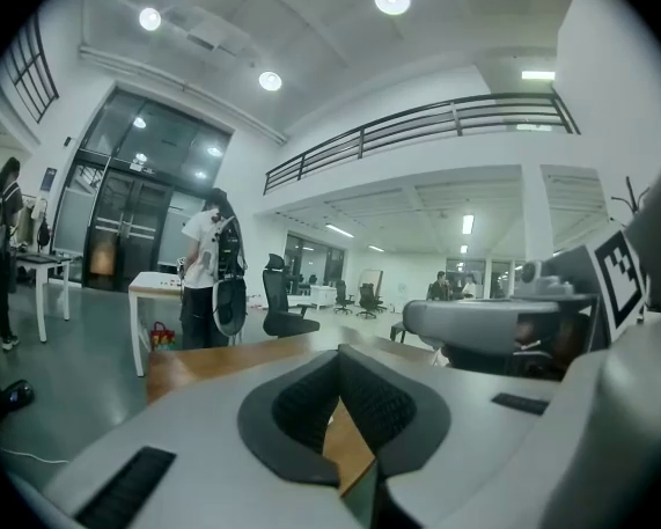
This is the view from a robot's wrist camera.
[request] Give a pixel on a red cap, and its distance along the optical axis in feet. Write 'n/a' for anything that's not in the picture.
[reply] n/a
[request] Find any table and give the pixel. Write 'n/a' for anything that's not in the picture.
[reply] (212, 358)
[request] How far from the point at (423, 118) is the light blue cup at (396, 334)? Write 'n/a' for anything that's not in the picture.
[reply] n/a
